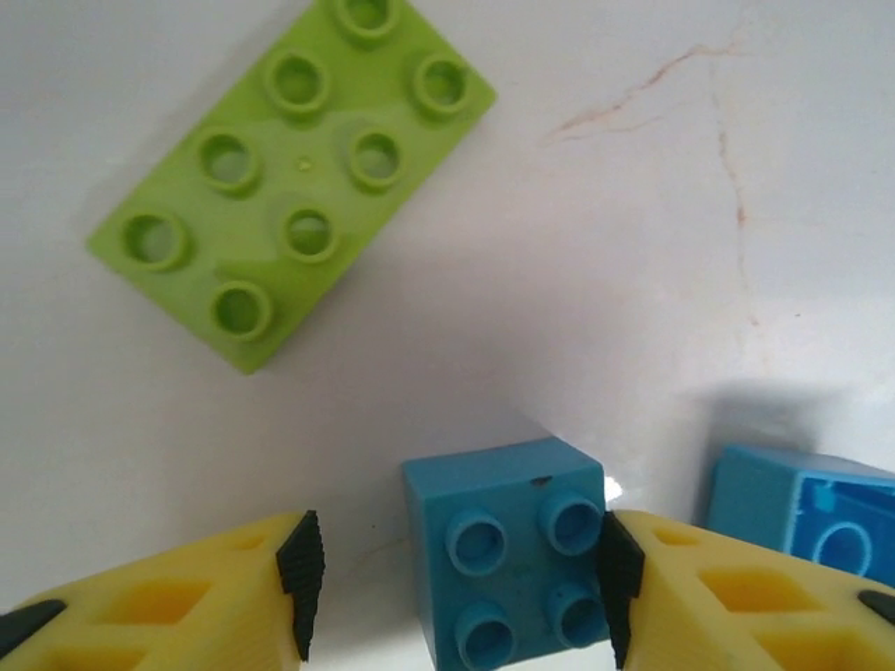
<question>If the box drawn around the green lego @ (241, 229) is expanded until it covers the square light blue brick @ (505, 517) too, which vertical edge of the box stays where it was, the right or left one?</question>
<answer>left</answer>
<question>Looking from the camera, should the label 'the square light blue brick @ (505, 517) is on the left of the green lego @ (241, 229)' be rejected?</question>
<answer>yes</answer>
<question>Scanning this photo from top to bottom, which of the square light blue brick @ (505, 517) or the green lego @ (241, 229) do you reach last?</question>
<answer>the square light blue brick</answer>
